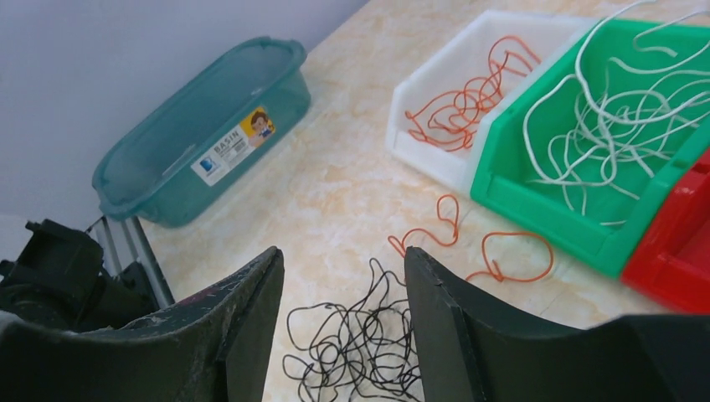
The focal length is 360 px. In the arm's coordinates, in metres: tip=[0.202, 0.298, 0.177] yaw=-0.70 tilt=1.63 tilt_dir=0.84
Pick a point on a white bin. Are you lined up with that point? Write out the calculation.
White bin: at (548, 33)
Spot straight below the gripper: (441, 379)
Gap right in the picture ~ 0.166 m
Gap up in the picture ~ 0.253 m
Picture right, in the arm's axes = (cos(yaw), sin(yaw)) = (cos(-0.70), sin(-0.70)) = (0.765, -0.644)
Picture up, in the arm's axes = (-sin(yaw), cos(yaw)) = (0.644, 0.765)
Move = gap right * picture right + gap up * picture up = 0.166 * (0.765, -0.644) + 0.253 * (0.644, 0.765) = (0.290, 0.087) m
Goal = tip + move = (0.202, 0.298) + (0.290, 0.087) = (0.492, 0.385) m
Distance to move = sqrt(0.290**2 + 0.087**2) = 0.303 m
Lined up (within 0.02 m)? 0.303 >= 0.02, so no
